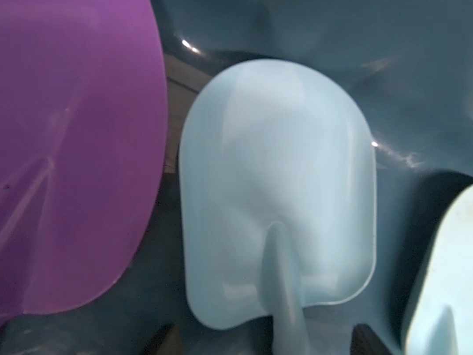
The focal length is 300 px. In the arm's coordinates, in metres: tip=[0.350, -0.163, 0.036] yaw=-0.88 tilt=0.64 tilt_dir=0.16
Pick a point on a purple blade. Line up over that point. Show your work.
Purple blade: at (9, 155)
Going straight down, the gripper lands at: (252, 323)
Offset right in the picture ≈ -0.071 m
Offset up in the picture ≈ 0.054 m
Picture right, in the arm's axes = (cos(yaw), sin(yaw)) = (cos(-0.88), sin(-0.88)) = (0.637, -0.771)
Picture up, in the arm's axes = (-sin(yaw), cos(yaw)) = (0.771, 0.637)
Move = offset right × picture right + offset up × picture up = -0.071 × (0.637, -0.771) + 0.054 × (0.771, 0.637) = (-0.004, 0.089) m
New position = tip + move = (0.350, -0.163) + (-0.004, 0.089) = (0.346, -0.074) m
Length of the move = √((-0.004)² + 0.089²) = 0.089 m
Lined up to begin with (within 0.02 m)? 0.089 ≥ 0.02, so no
